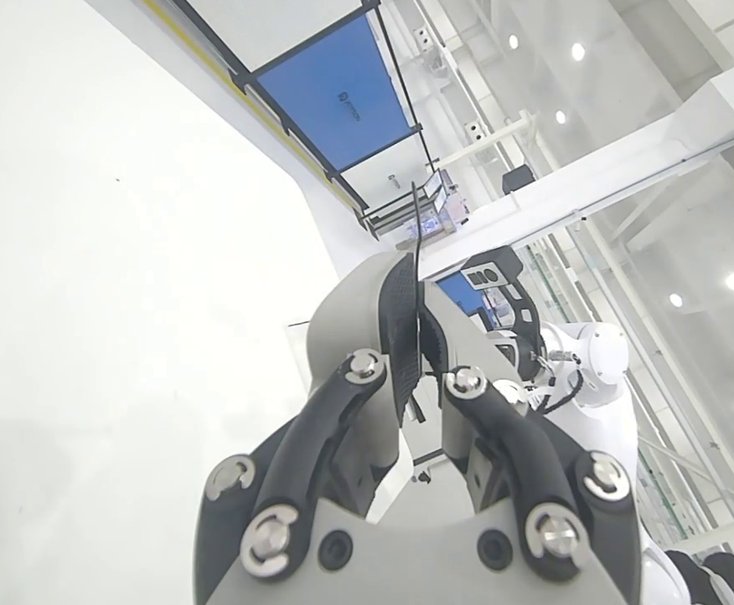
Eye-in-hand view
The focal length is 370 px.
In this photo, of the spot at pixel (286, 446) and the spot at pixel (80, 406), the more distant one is the spot at pixel (80, 406).
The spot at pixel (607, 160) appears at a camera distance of 95.4 inches.
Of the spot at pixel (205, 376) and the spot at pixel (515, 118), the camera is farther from the spot at pixel (515, 118).
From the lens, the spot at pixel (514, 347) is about 15.0 inches away.
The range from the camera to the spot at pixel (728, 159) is 89.6 inches.
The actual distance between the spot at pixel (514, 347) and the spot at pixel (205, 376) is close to 11.3 inches.
